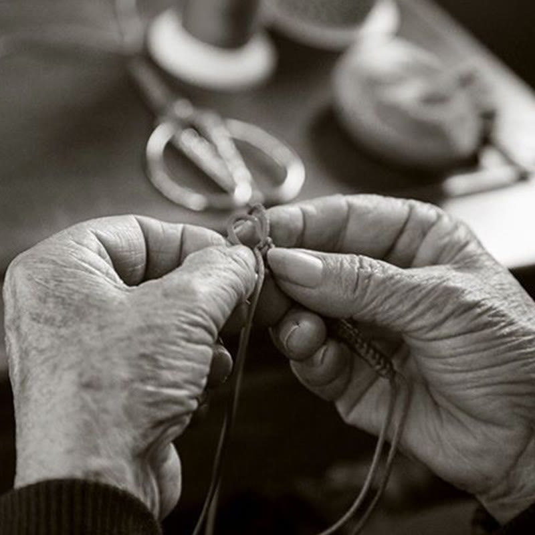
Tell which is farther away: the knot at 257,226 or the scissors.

the scissors

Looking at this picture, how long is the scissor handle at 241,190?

75 mm

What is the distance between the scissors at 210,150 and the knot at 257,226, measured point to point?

129 mm

